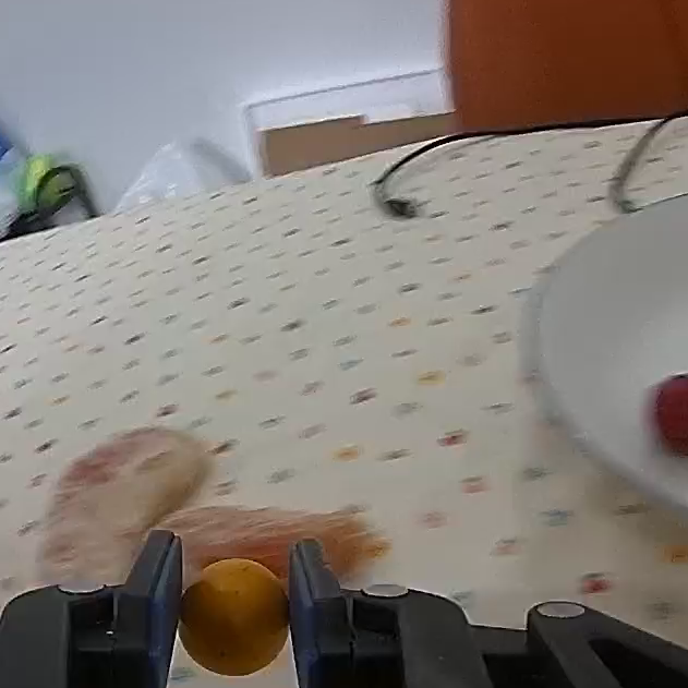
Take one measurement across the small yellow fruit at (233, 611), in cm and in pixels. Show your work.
True size: about 1.9 cm
Edges: (233, 558), (233, 676)
Size in pixels = 676 - 558 = 118 px
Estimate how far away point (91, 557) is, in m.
0.262
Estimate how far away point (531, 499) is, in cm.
24.0
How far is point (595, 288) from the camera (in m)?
0.276
